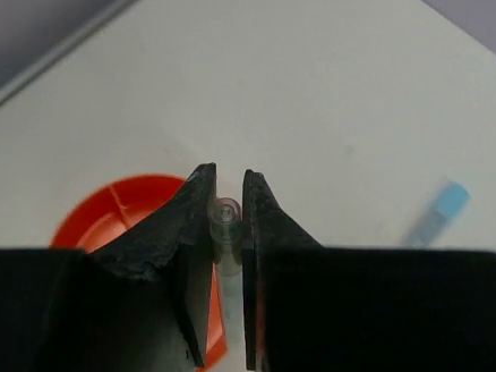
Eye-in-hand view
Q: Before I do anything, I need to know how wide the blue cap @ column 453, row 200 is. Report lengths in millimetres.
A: Probably around 32 mm.
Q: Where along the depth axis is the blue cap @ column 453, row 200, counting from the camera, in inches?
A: Close to 18.8 in.
